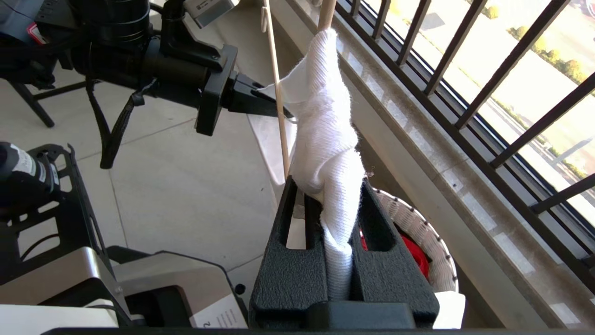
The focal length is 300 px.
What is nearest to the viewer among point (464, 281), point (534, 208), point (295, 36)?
point (534, 208)

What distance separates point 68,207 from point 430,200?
0.837 m

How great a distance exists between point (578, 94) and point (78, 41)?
2.349 ft

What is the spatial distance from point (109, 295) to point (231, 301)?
0.827ft

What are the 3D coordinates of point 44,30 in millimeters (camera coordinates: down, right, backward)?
(-118, -217, -254)

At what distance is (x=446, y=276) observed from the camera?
591mm

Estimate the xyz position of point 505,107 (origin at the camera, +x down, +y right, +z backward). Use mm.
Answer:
(-142, 482, -698)

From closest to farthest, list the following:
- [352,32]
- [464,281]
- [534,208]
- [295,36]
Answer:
[534,208] < [464,281] < [352,32] < [295,36]

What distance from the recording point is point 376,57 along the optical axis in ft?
3.240

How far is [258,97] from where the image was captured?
0.314 meters

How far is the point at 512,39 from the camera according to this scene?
626mm

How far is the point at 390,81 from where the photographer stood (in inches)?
36.69

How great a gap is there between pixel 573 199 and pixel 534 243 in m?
0.123

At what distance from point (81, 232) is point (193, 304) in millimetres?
274

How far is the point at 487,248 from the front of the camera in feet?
2.312

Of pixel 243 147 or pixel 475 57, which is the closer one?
pixel 475 57

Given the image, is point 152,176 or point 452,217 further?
point 152,176

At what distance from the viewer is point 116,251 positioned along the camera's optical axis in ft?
2.334

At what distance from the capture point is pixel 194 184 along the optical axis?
3.437 feet

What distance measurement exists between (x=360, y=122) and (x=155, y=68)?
0.839 m

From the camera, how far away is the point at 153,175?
106.0 centimetres

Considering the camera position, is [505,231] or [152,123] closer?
[505,231]

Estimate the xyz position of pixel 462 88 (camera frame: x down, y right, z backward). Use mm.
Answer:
(-212, 433, -794)
